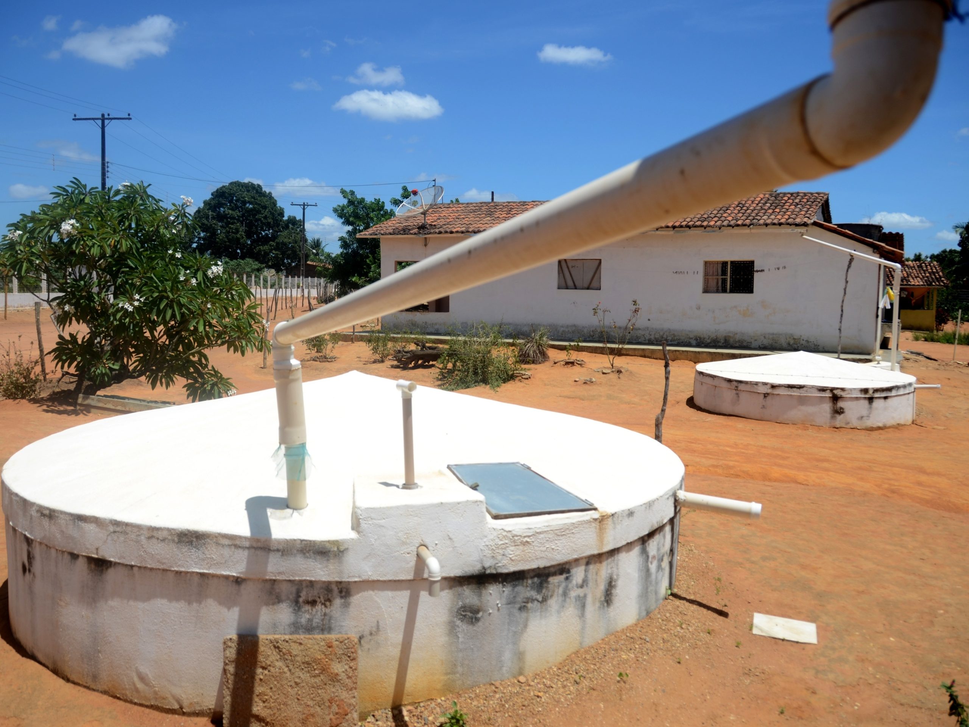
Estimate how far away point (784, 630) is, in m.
3.990
